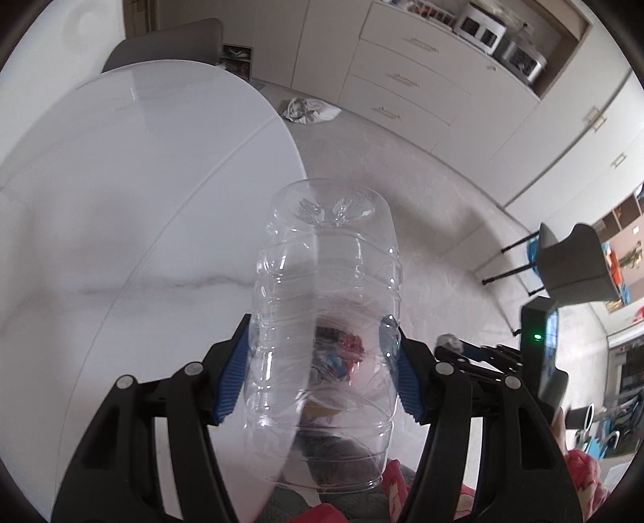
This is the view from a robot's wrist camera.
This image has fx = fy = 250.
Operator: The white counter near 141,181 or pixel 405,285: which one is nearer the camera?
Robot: The white counter near 141,181
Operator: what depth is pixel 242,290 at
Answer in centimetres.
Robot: 25.7 centimeters
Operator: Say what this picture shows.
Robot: A black gripper with blue pads holds a clear plastic container next to a round white table in a room with white cabinets.
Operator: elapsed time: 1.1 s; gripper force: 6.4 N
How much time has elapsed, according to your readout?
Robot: 1.1 s
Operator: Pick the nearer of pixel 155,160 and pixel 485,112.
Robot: Pixel 155,160
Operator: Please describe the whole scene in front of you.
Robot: Your black gripper with blue pads is holding a clear, ribbed plastic bottle or container beside a round white table with faint grey veining. Behind it is a pale tiled floor, with white cabinets and drawers along the far side and a few small appliances in a niche. A grey chair with dark legs stands to the right, and part of a person's clothing shows near the bottom.
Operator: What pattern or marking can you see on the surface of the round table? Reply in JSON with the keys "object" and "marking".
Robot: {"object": "round table", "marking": "faint grey marble-like veins on white"}
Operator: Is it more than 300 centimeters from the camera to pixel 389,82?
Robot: No
